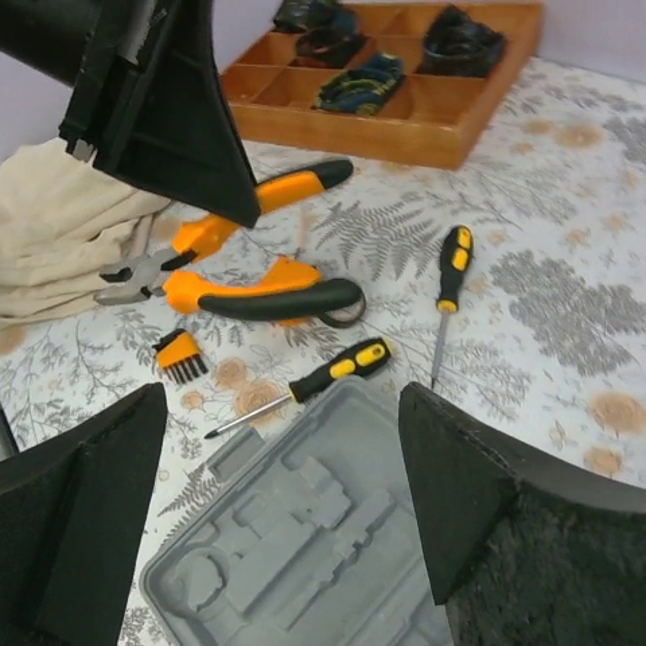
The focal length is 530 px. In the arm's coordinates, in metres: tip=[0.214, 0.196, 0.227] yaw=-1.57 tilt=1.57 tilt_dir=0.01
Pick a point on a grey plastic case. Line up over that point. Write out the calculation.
Grey plastic case: at (303, 552)
Going straight down, the gripper lands at: (373, 585)
Offset right in the image ≈ -0.041 m
Offset up in the image ≈ 0.021 m
Image right, in the arm's axes = (cos(yaw), sin(yaw)) = (cos(-1.57), sin(-1.57)) = (0.001, -1.000)
Image up, in the arm's axes = (-sin(yaw), cos(yaw)) = (1.000, 0.001)
Move = offset right · image right + offset up · image up = -0.041 · (0.001, -1.000) + 0.021 · (1.000, 0.001) = (0.021, 0.041) m
Goal = tip + move = (0.214, 0.196) + (0.021, 0.041) = (0.235, 0.237) m
Distance to move = √(0.021² + 0.041²) = 0.046 m
Lined up before moving (within 0.02 m)? 0.046 ≥ 0.02, so no
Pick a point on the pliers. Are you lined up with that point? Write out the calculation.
Pliers: at (292, 295)
Going straight down, the gripper lands at: (373, 585)
Offset right in the image ≈ -0.008 m
Offset up in the image ≈ 0.085 m
Image right, in the arm's axes = (cos(yaw), sin(yaw)) = (cos(-1.57), sin(-1.57)) = (0.001, -1.000)
Image up, in the arm's axes = (-sin(yaw), cos(yaw)) = (1.000, 0.001)
Move = offset right · image right + offset up · image up = -0.008 · (0.001, -1.000) + 0.085 · (1.000, 0.001) = (0.085, 0.008) m
Goal = tip + move = (0.214, 0.196) + (0.085, 0.008) = (0.299, 0.204) m
Distance to move = √(0.085² + 0.008²) = 0.085 m
Lined up (within 0.02 m)? 0.085 ≥ 0.02, so no
